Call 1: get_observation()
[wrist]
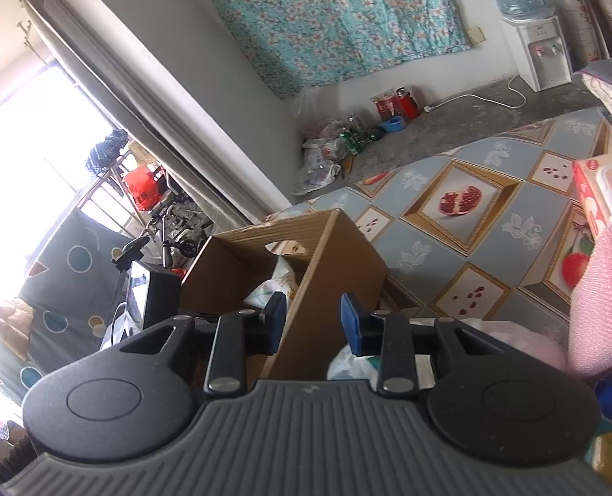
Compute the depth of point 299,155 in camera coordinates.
About 1.827 m from the camera.
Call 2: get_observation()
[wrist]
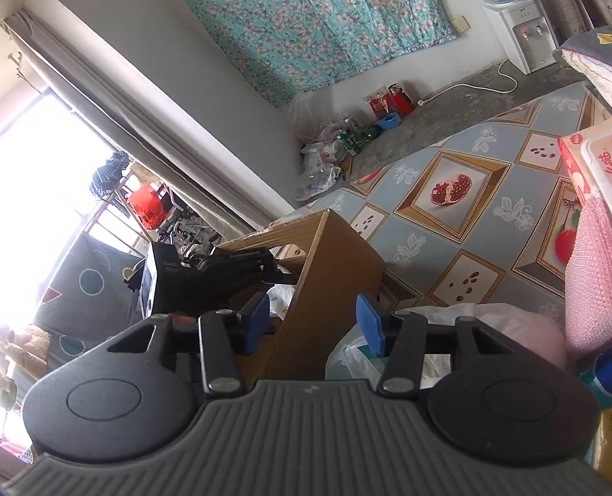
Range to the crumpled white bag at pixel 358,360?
Roughly 0.197 m from the viewpoint.
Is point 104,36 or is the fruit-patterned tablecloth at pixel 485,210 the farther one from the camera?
I think point 104,36.
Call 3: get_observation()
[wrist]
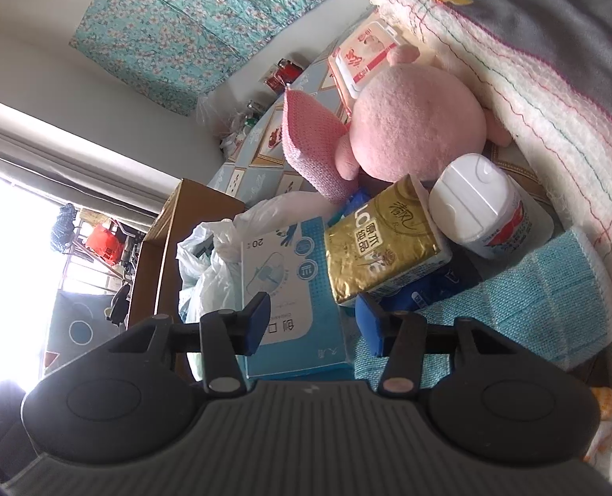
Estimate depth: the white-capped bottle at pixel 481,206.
I'd say 0.122 m.
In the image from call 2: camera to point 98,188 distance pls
Maybe 1.886 m.
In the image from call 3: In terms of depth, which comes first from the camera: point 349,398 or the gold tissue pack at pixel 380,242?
Going with point 349,398.
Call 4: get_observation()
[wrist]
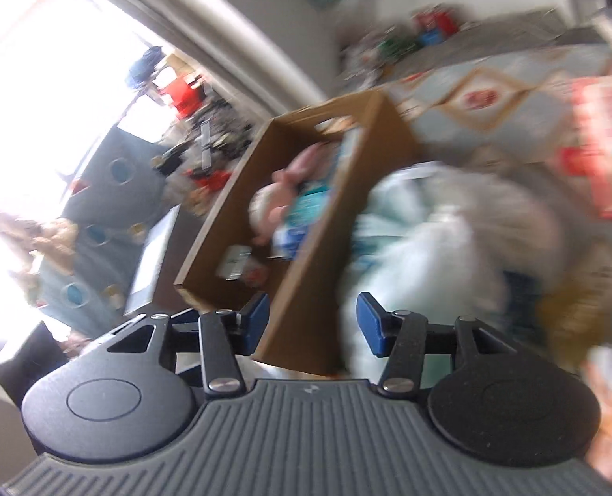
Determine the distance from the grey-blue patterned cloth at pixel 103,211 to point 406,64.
I'd say 2.448 m.
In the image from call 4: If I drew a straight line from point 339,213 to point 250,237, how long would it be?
0.285 m or so.
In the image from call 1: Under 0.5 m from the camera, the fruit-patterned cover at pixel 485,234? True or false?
true
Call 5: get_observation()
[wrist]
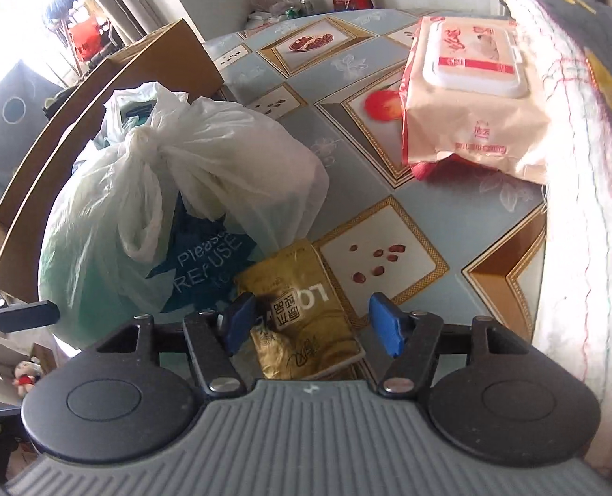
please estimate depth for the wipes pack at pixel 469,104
Somewhere near 0.148 m.
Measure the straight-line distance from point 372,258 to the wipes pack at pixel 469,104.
0.118 m
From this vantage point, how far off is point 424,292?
The depth is 0.162 m.
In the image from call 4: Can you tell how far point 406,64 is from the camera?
1.383 m from the camera.
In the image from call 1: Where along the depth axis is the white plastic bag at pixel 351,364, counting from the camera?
That's 0.201 m.
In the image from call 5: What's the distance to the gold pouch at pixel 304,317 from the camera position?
It's roughly 0.149 m from the lens.
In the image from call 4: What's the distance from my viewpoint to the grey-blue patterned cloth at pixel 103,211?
Maybe 1.996 m.
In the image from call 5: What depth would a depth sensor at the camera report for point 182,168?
Roughly 0.173 m from the viewpoint.
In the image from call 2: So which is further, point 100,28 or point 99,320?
Point 99,320, by depth.
